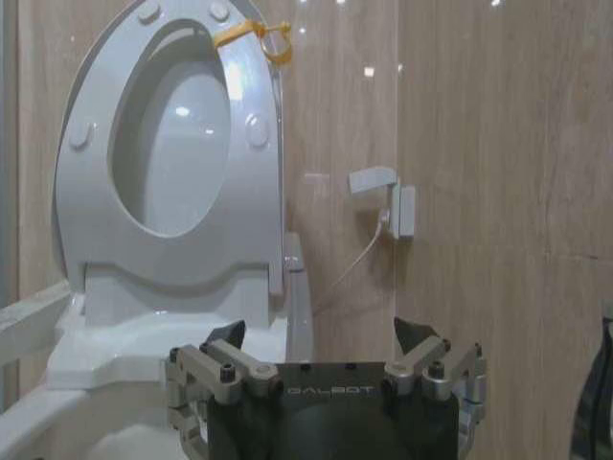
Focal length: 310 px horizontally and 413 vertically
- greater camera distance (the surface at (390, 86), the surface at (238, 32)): surface at (390, 86)
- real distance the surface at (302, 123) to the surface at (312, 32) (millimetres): 193
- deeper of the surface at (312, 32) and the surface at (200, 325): surface at (312, 32)
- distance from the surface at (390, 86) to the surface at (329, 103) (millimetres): 170
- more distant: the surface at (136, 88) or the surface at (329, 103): surface at (329, 103)
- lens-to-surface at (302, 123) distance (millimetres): 853
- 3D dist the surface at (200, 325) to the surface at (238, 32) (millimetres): 388
